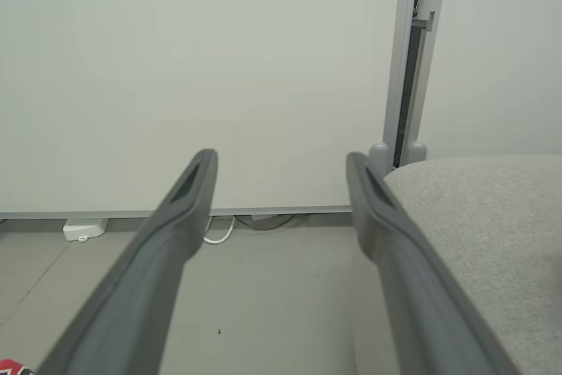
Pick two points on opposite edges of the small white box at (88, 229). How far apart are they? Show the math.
Real size ≈ 10.0 cm
Edge pixels: (63, 230), (105, 229)
Size in pixels = √((105 - 63)² + (230 - 229)²) = 42 px
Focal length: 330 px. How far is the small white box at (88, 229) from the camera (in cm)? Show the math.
Depth = focal length × real size / size in pixels = 330 × 10.0 / 42 = 78.6 cm
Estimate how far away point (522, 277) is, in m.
0.24
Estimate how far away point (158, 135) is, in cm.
69.1
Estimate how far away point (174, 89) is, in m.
0.65
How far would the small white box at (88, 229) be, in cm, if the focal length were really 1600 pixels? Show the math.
Depth = focal length × real size / size in pixels = 1600 × 10.0 / 42 = 381.0 cm
